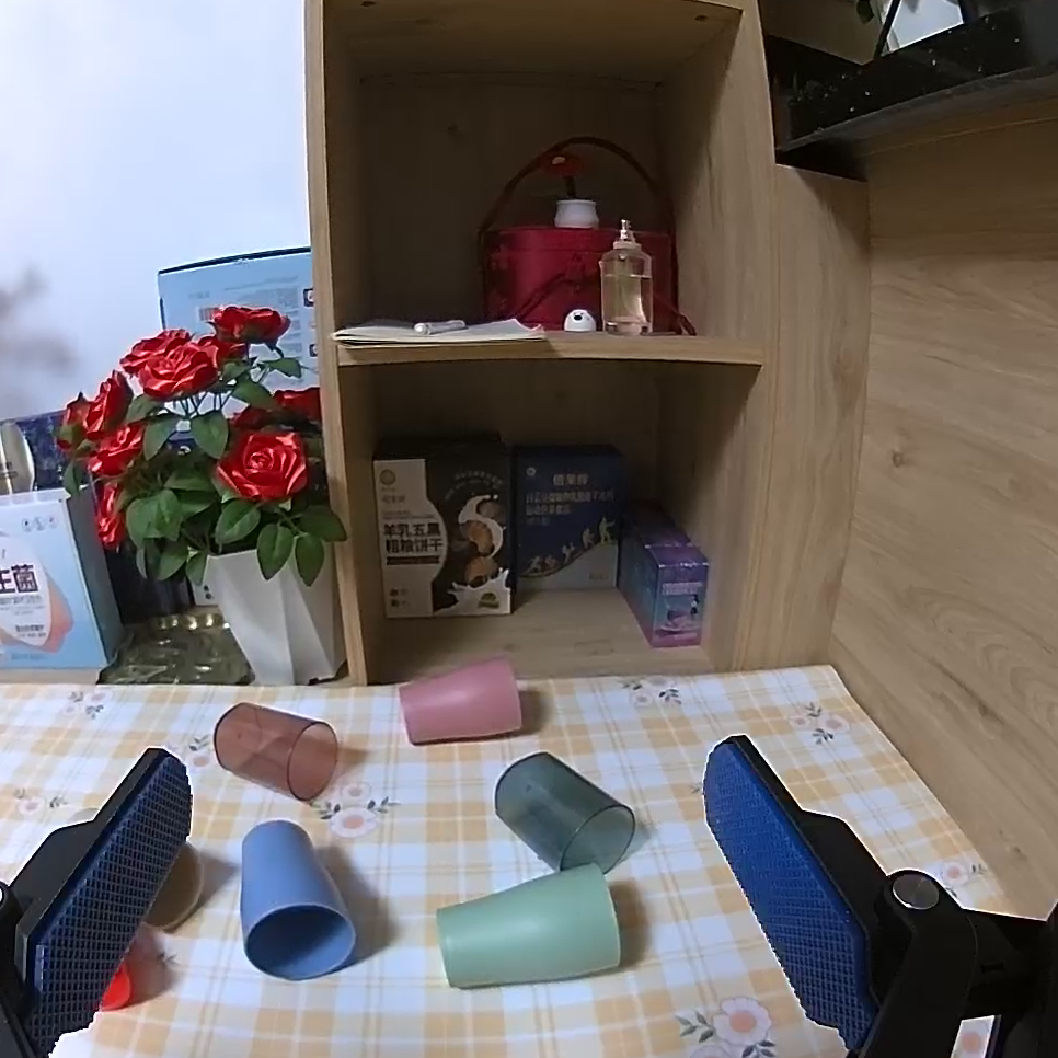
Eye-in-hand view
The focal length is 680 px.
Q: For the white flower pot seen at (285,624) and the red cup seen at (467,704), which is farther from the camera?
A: The white flower pot
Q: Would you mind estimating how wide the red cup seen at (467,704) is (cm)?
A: 6.6 cm
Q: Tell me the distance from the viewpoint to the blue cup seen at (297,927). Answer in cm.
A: 41.5 cm
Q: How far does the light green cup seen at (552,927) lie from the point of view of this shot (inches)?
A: 14.0 in
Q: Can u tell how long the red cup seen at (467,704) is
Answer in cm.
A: 10.7 cm
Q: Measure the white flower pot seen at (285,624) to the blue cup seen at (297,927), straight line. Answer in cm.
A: 36.3 cm
